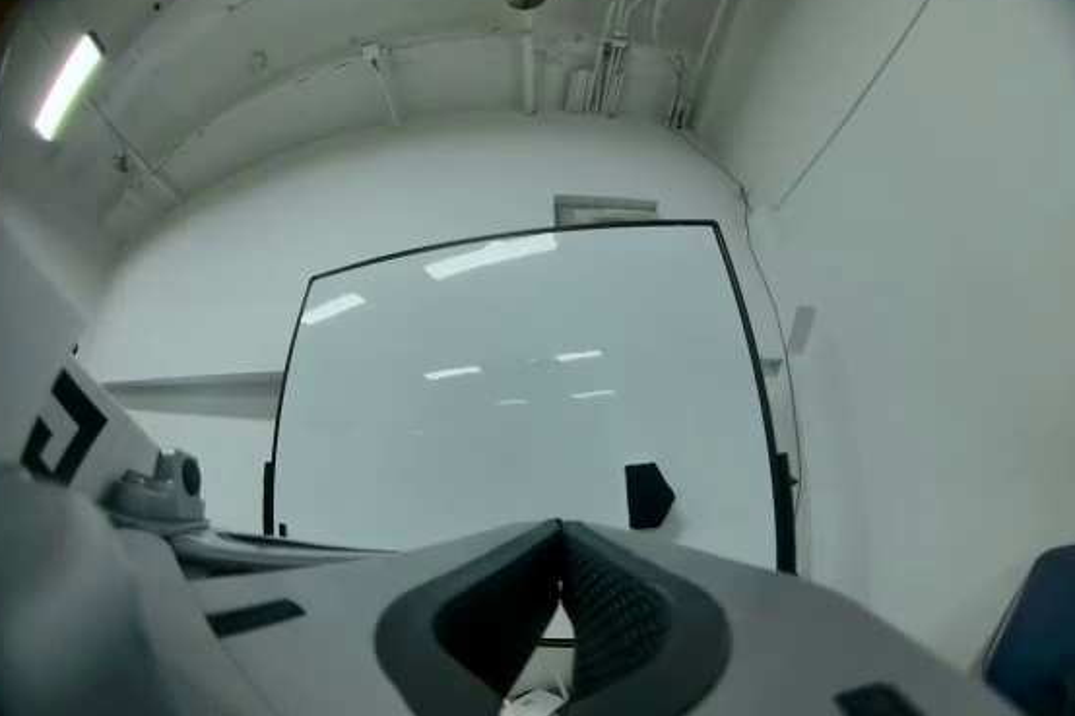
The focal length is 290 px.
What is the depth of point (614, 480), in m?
0.502
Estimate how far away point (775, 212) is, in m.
1.059
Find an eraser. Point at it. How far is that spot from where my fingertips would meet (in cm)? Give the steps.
Where the fingertips would meet: pixel (548, 511), depth ~ 10.7 cm
Eraser: pixel (651, 497), depth ~ 45.8 cm
Forward = object depth - fingertip depth = 45.8 - 10.7 = 35.1 cm
Right of the fingertips ~ 14.8 cm
Down from the fingertips ~ 15.4 cm
Straight-line distance = sqrt(forward**2 + right**2 + down**2) = sqrt(35.1**2 + 14.8**2 + 15.4**2) = 41.1 cm
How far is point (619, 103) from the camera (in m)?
1.372
